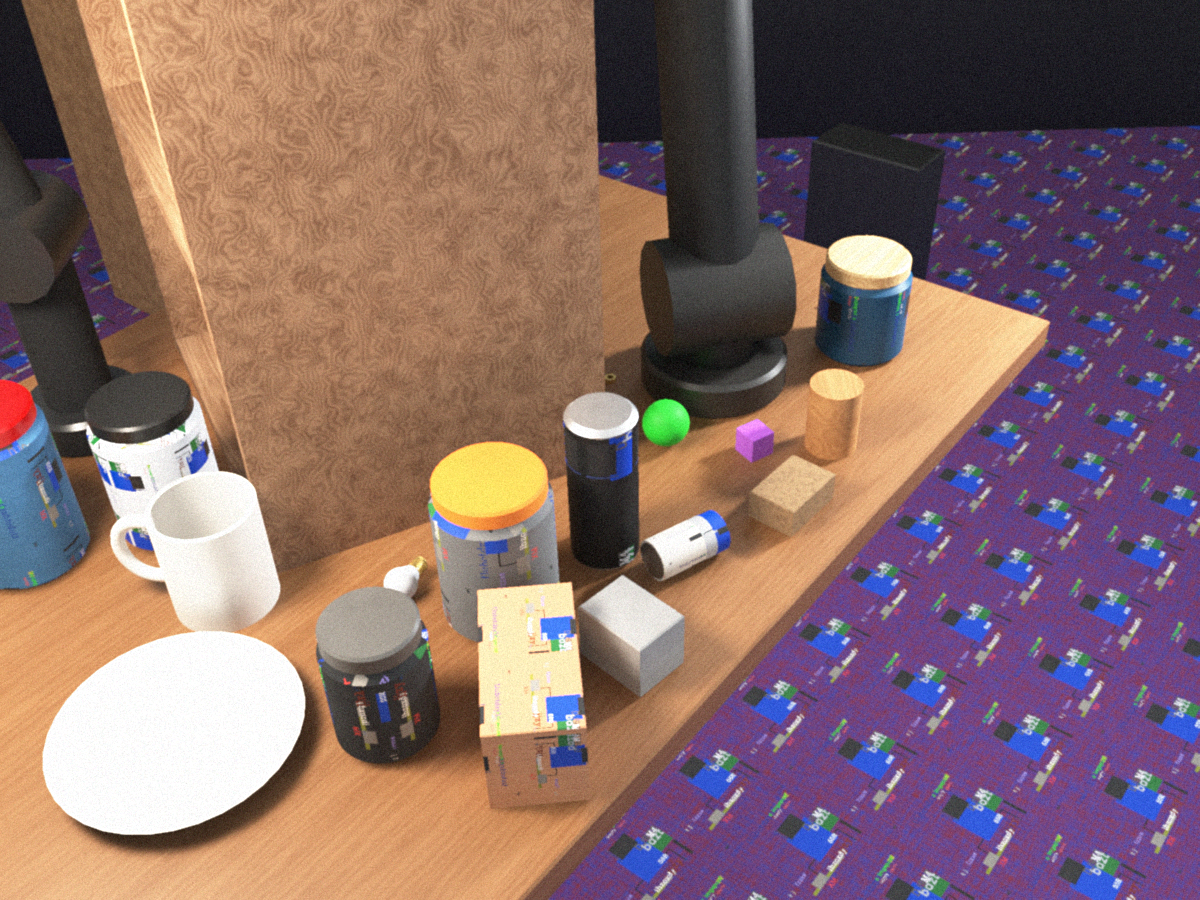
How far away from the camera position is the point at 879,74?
137.51 inches

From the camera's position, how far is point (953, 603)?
6.923 feet

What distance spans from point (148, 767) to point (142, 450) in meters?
0.233

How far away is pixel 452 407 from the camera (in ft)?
3.051

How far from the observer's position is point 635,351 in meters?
1.167

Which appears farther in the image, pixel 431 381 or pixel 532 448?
pixel 532 448

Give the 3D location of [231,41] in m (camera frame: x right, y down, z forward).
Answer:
(-0.213, -0.236, 0.709)

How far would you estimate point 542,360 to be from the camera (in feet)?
3.100

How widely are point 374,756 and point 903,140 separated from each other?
81.04 inches

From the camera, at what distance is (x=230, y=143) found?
0.741m

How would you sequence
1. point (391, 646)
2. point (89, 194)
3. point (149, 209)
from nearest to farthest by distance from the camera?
point (391, 646), point (149, 209), point (89, 194)

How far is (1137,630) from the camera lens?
2050 mm

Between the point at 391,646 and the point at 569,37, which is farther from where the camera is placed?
the point at 569,37

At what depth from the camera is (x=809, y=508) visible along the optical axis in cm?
96.1

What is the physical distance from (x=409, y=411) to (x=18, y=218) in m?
0.335

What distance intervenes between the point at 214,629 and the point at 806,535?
45.0cm

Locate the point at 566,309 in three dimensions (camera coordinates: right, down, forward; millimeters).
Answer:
(-25, -106, 929)

